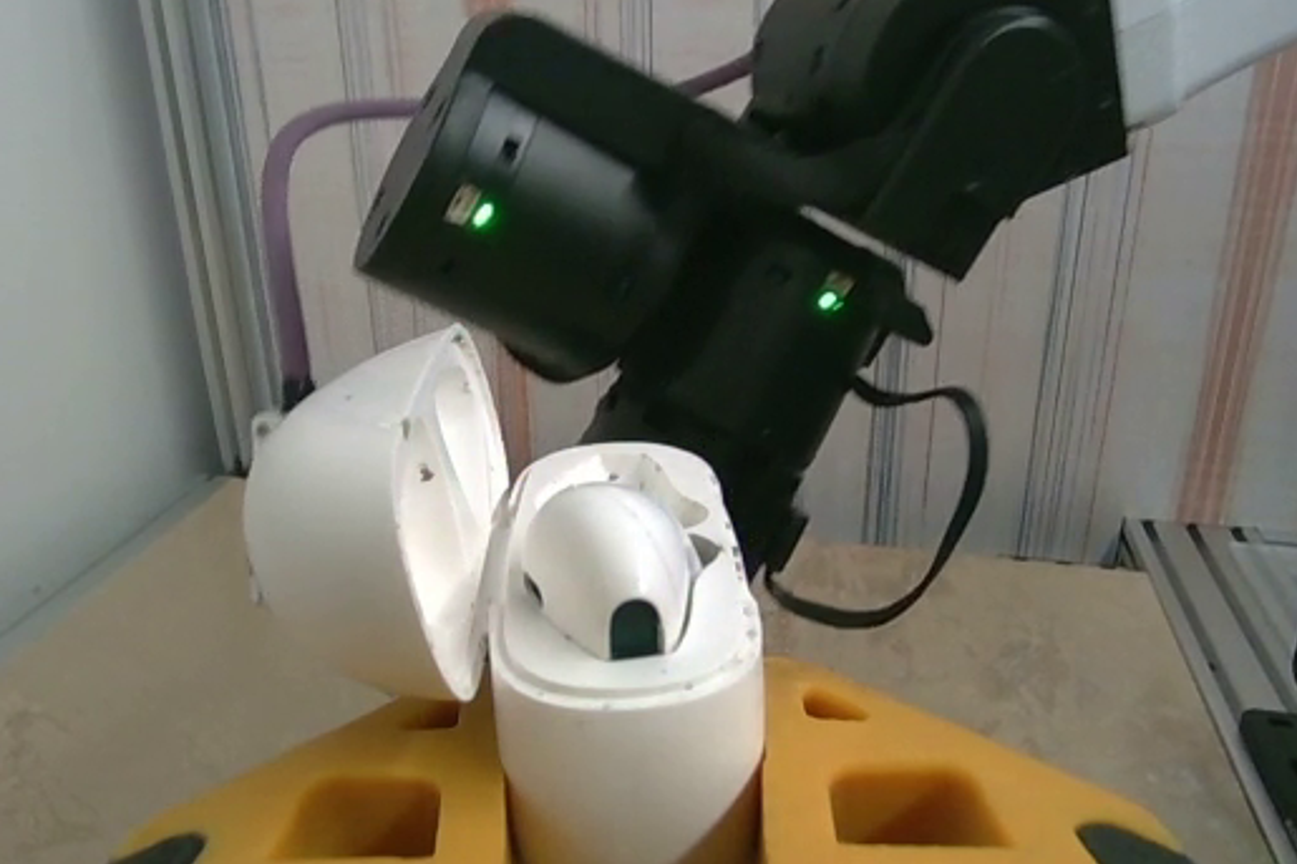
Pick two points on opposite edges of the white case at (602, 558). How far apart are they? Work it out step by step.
Real size ≈ 3.0 cm
Edges: (455, 699), (703, 463)
Apparent size = √((703 - 455)² + (699 - 463)²) = 342 px
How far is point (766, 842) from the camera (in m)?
0.06
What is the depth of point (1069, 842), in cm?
6.2
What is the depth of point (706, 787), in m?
0.07
